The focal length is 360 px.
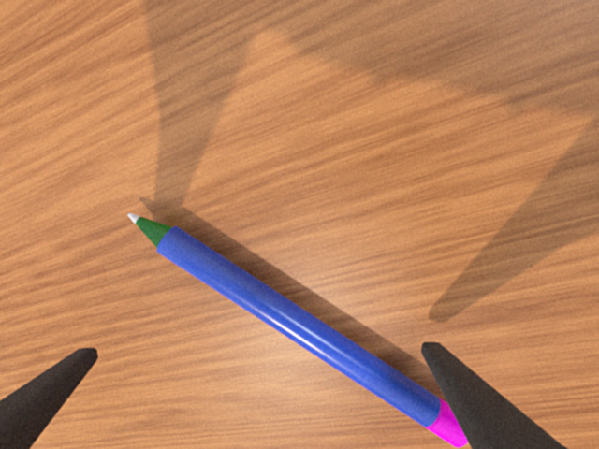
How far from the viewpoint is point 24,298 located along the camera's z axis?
148 mm

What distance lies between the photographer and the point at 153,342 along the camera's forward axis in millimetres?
141

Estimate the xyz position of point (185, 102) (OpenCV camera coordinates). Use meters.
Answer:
(-0.033, -0.036, 0.105)

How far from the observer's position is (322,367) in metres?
0.127

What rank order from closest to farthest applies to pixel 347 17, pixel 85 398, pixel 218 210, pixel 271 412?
pixel 347 17
pixel 218 210
pixel 271 412
pixel 85 398

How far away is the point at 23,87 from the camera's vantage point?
0.115m

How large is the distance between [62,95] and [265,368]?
11.4cm

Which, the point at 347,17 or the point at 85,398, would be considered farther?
the point at 85,398

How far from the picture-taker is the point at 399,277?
0.109 meters

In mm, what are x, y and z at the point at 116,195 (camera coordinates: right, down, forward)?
(-62, -10, 121)

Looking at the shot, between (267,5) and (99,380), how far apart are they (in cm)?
15.9

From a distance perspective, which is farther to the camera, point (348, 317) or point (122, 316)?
point (122, 316)

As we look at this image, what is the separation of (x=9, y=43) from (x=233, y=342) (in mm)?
120

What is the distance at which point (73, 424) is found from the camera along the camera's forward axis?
0.170m

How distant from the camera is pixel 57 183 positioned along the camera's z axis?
0.410ft

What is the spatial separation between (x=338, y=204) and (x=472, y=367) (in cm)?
6.7

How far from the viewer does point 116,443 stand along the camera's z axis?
0.551ft
